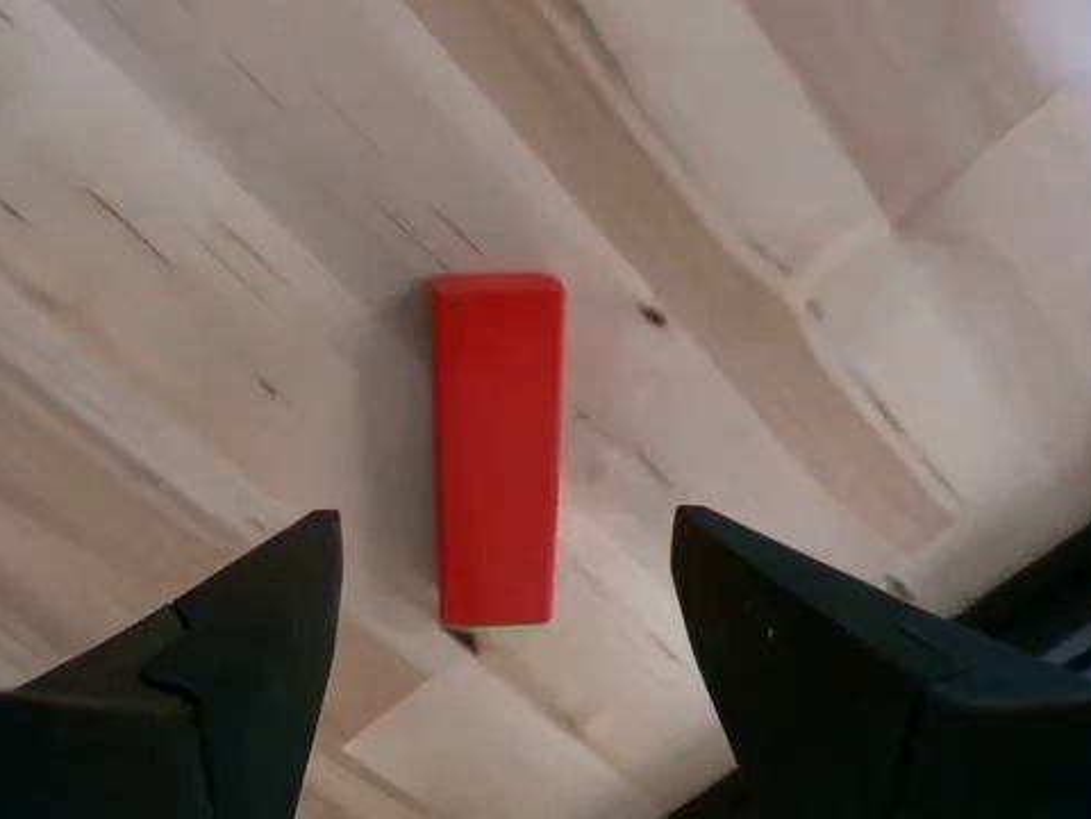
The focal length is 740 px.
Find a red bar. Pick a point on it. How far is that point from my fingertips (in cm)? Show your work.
Where the fingertips would meet: pixel (517, 537), depth ≈ 10.9 cm
Red bar: pixel (501, 449), depth ≈ 14.6 cm
Ahead = object depth - fingertip depth = 14.6 - 10.9 = 3.7 cm
Right of the fingertips ≈ 0.0 cm
Down from the fingertips ≈ -1.1 cm
Straight-line distance = sqrt(ahead^2 + right^2 + down^2) = sqrt(3.7^2 + 0.0^2 + (-1.1)^2) = 3.9 cm
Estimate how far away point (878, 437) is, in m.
0.169
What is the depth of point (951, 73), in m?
0.139
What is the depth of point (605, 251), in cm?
14.7
